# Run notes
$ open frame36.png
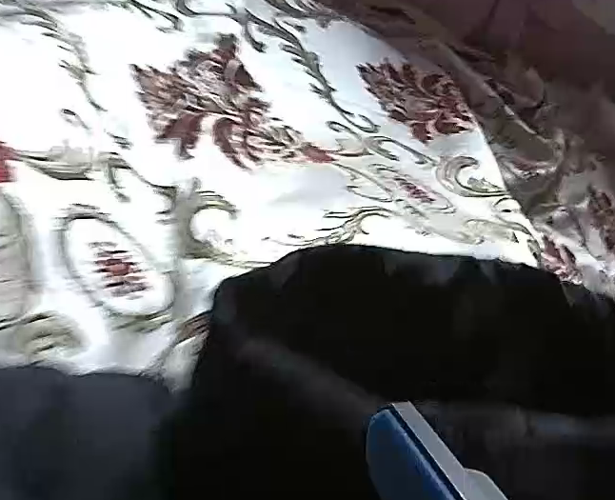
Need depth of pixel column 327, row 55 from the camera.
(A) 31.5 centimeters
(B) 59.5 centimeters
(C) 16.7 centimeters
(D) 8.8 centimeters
(B)
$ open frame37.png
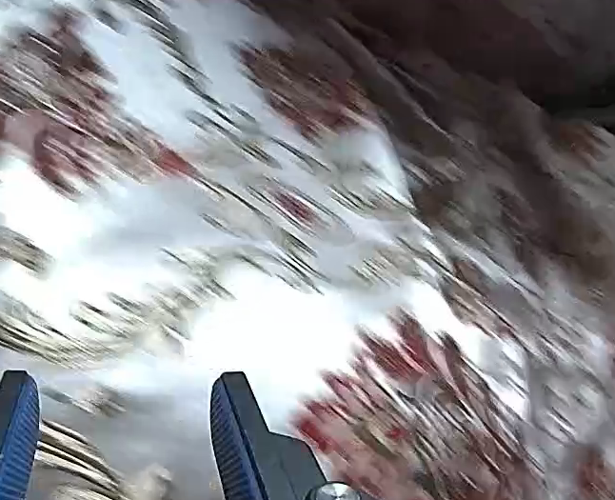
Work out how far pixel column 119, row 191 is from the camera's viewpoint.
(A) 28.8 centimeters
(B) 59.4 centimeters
(A)
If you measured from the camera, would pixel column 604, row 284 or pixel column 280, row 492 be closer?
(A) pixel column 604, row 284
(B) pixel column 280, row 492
(B)
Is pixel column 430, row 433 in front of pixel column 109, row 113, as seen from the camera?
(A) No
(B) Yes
(B)
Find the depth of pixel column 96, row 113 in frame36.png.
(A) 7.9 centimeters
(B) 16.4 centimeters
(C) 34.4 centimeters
(C)
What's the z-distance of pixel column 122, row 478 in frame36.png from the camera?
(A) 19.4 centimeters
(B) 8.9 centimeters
(A)
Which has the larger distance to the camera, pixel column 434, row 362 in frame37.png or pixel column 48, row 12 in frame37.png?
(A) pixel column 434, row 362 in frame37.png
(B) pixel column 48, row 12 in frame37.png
(B)
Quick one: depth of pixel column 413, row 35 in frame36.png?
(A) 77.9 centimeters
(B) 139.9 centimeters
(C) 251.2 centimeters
(A)
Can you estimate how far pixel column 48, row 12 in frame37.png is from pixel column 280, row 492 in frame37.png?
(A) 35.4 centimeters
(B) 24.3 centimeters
(A)
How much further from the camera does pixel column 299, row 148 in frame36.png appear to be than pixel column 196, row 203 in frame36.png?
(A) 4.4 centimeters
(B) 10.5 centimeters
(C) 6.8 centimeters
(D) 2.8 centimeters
(B)
